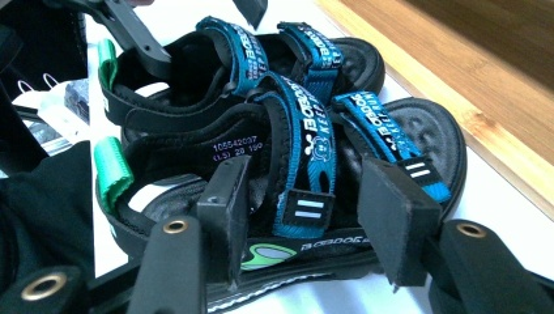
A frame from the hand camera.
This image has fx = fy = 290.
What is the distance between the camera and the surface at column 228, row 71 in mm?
around 144 mm
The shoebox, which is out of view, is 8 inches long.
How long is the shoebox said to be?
8 inches
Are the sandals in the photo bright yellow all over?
No, mostly black and blue.
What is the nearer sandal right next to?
Another matching sandal.
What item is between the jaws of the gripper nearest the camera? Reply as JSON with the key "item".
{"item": "sandal"}
